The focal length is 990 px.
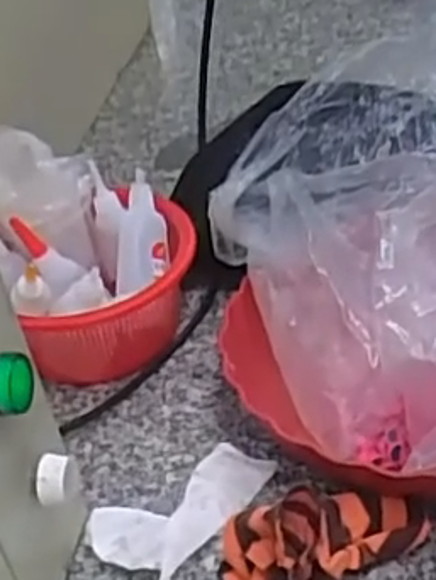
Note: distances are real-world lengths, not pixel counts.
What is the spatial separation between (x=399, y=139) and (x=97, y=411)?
0.266m

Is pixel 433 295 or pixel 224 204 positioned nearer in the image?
pixel 433 295

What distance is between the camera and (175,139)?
917mm

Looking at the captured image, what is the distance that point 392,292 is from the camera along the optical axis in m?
0.532

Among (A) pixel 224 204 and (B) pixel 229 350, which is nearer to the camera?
(B) pixel 229 350

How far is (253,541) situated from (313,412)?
0.319 feet

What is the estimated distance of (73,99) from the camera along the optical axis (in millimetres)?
1351

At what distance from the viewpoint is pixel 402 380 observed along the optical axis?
0.541 m

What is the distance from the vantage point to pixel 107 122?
0.950 metres

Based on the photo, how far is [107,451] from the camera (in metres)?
0.606

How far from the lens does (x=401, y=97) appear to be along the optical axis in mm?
701

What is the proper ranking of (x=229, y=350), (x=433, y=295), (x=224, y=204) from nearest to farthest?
(x=433, y=295) → (x=229, y=350) → (x=224, y=204)

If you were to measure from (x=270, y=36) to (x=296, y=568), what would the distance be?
71.2 cm

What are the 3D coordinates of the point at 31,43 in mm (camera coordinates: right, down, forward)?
(-213, -280, 1225)

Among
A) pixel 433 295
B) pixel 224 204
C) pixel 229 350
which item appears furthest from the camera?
pixel 224 204

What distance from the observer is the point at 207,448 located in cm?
59.5

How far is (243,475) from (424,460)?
11.5 centimetres

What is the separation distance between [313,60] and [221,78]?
0.093 meters

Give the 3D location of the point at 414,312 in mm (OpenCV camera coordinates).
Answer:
(104, 12, 517)

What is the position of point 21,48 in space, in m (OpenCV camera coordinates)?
(-0.224, -0.273, 1.220)

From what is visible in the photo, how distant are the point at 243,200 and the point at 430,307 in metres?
0.187

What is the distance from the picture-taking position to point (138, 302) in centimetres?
61.7
